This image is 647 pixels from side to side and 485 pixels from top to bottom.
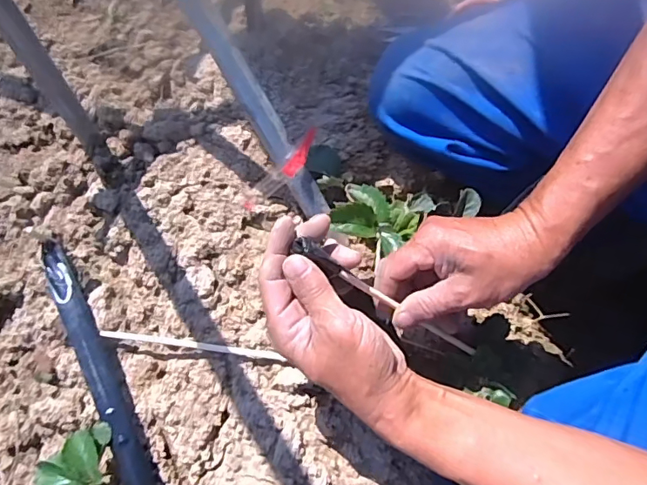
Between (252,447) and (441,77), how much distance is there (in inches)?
14.76

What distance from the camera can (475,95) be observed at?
1.475ft

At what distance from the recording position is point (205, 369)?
442mm

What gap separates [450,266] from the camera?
0.363 meters

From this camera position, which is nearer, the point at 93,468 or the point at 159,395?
the point at 93,468

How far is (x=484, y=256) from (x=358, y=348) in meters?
0.116

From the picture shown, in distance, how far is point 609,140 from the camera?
0.331 m

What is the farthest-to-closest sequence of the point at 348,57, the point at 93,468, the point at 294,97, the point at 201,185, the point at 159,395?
1. the point at 348,57
2. the point at 294,97
3. the point at 201,185
4. the point at 159,395
5. the point at 93,468

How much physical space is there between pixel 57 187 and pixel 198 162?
0.164 m

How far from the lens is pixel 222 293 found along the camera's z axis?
1.539 feet

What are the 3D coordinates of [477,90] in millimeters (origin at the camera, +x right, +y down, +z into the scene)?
(137, -137, 448)

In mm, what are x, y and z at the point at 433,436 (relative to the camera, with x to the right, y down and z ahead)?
(71, 126, 322)

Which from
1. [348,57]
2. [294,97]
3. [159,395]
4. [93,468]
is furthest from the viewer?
[348,57]

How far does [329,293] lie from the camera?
32.7cm

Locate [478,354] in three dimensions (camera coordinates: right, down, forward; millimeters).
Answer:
(143, 104, 463)

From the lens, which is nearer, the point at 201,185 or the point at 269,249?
the point at 269,249

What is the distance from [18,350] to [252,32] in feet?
1.510

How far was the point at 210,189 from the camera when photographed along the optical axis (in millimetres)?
500

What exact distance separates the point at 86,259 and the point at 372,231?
29.0cm

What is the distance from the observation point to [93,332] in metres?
0.436

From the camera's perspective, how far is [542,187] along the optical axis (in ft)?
1.191

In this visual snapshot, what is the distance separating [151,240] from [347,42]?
0.380m

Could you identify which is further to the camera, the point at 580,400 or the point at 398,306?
the point at 580,400
